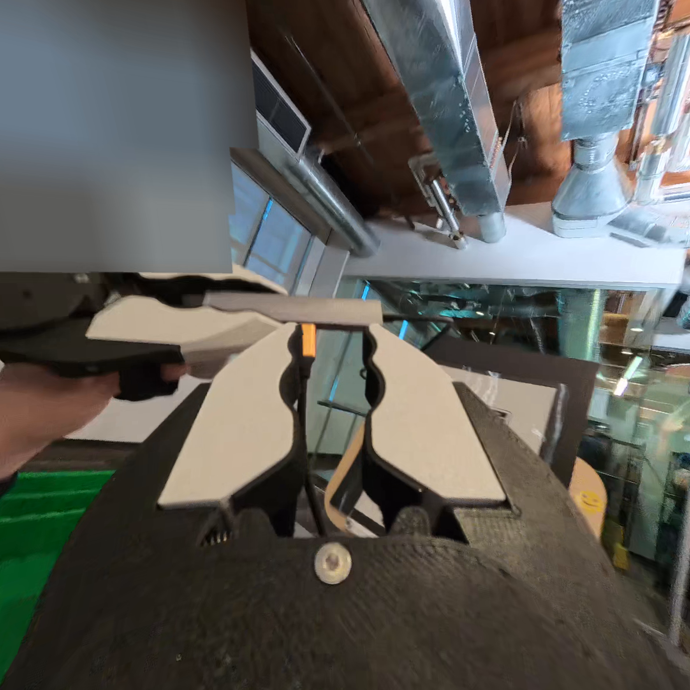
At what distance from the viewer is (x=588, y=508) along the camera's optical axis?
38.0cm

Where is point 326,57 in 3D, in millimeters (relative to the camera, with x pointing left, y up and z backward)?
(149, 2239, -2432)

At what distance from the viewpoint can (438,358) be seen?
623mm

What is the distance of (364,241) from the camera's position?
3.524 m

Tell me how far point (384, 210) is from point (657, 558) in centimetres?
532.3

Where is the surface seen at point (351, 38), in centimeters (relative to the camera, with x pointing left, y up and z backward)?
(-4.1, 221.0, -225.6)

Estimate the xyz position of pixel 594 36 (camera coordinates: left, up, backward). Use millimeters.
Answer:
(-1078, 1339, -1388)

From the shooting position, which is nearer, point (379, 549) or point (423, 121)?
point (379, 549)

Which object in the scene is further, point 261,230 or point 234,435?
point 261,230

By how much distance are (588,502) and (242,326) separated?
0.454m

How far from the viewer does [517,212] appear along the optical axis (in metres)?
2.916

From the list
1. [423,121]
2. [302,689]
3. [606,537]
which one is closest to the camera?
[302,689]

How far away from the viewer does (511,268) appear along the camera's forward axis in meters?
2.791

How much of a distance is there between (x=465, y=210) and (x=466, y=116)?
0.863 metres

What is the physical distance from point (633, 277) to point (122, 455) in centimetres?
410.0

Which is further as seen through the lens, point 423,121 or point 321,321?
point 423,121

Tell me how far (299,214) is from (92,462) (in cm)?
304.6

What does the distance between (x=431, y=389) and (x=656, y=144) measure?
258.1 cm

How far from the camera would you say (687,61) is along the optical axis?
135.8 centimetres

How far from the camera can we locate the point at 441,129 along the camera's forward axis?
1.946m

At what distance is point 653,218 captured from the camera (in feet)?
7.013

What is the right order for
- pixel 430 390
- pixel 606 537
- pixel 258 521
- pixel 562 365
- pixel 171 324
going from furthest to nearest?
pixel 606 537 > pixel 562 365 > pixel 171 324 > pixel 430 390 > pixel 258 521

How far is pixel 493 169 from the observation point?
7.201 feet
